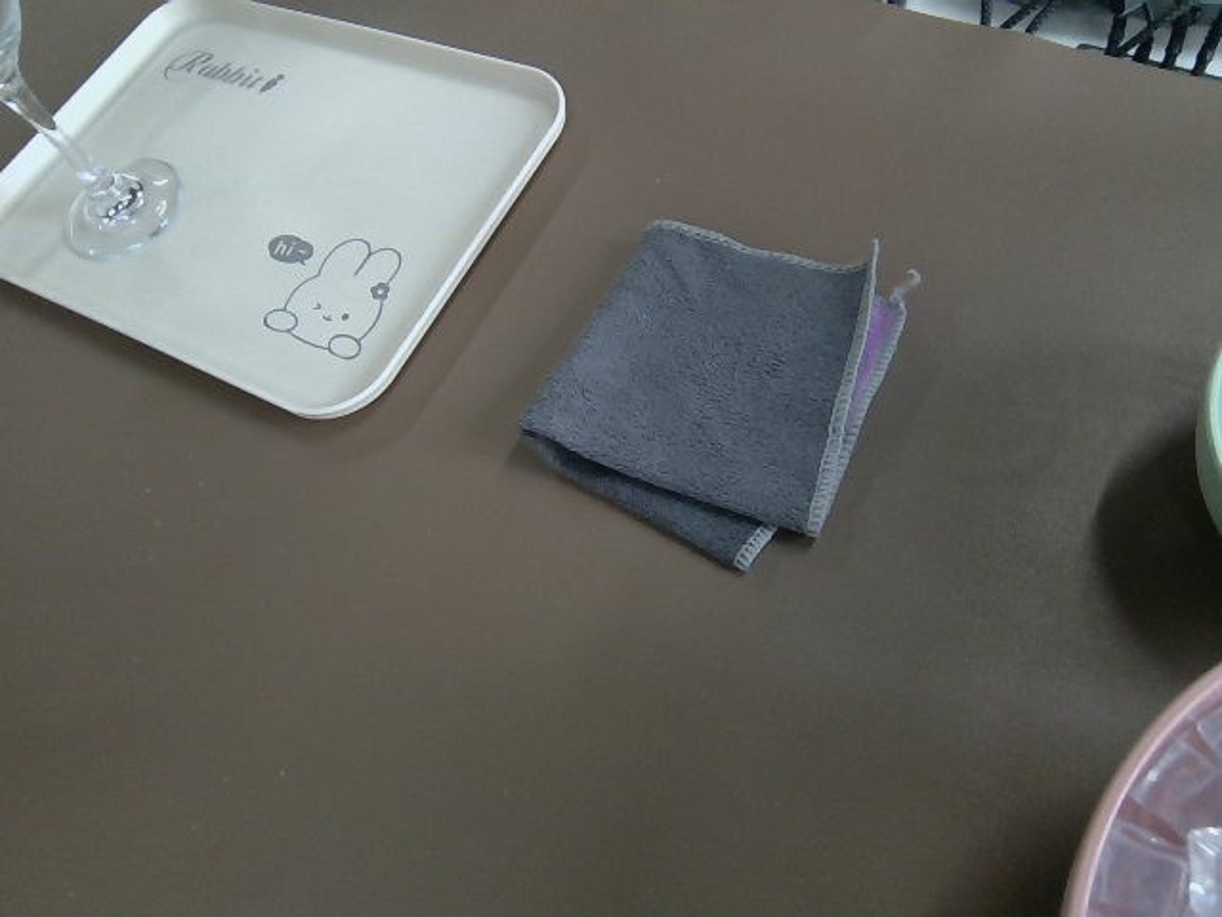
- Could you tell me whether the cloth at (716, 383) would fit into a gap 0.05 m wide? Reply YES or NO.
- NO
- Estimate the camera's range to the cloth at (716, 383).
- 36.2 cm
